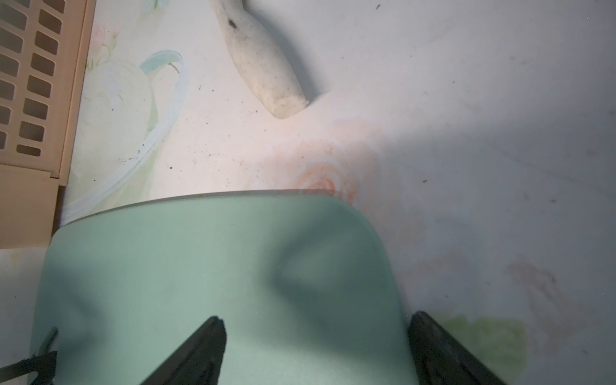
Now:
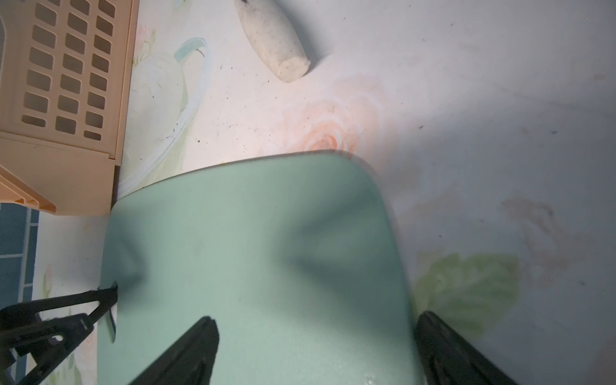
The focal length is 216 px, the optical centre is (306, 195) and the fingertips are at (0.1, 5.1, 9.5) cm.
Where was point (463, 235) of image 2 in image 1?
[470, 296]
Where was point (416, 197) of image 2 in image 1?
[420, 254]
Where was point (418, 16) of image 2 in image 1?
[419, 68]
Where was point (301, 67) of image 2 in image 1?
[297, 105]
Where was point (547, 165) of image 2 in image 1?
[548, 233]
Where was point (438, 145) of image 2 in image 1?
[442, 201]
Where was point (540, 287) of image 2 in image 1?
[546, 354]
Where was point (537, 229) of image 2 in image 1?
[541, 295]
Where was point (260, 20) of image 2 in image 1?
[253, 51]
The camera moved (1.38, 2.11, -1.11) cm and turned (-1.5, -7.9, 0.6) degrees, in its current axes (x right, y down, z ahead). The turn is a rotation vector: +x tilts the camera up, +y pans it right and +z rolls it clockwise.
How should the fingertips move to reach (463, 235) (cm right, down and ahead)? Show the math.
Same point in image 1: (470, 296)
Lens distortion: small
With the camera's turn undone = (470, 296) rotated by (1.5, 7.9, -0.6) degrees = (521, 299)
Disparity in y = 299 - 235 = 64 px
Pixels from centre = 299 - 195 = 104 px
Depth = (focal length * move down - pixels from centre * move ahead) / disparity = (216 * 2.11 - 104 * (-1.11)) / 64 = (455.76 - (-115.44)) / 64 = 571.2 / 64 = 8.9 cm
Right of the camera ~ 6.5 cm
Down from the camera ~ 1.5 cm
Offset = (right, down, depth) - fingertips = (6.5, 1.5, 8.9) - (0.1, 5.1, 9.5) = (6.4, -3.6, -0.6) cm
Between the fingers? no
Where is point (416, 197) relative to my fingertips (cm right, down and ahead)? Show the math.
Same point in image 1: (420, 254)
Lens distortion: small
With the camera's turn undone = (420, 254) rotated by (1.5, 7.9, -0.6) degrees = (461, 251)
Disparity in y = 251 - 197 = 54 px
Pixels from centre = 251 - 195 = 56 px
Depth = (focal length * move down - pixels from centre * move ahead) / disparity = (216 * 2.11 - 56 * (-1.11)) / 54 = (455.76 - (-62.16)) / 54 = 517.92 / 54 = 9.6 cm
Right of the camera = (x - centre x) * depth / focal length = (416 - 306) * 9.6 / 216 = 4.9 cm
Down from the camera = (y - centre y) * depth / focal length = (197 - 195) * 9.6 / 216 = 0.1 cm
Offset = (right, down, depth) - fingertips = (4.9, 0.1, 9.6) - (0.1, 5.1, 9.5) = (4.8, -5.0, 0.1) cm
Between the fingers? no
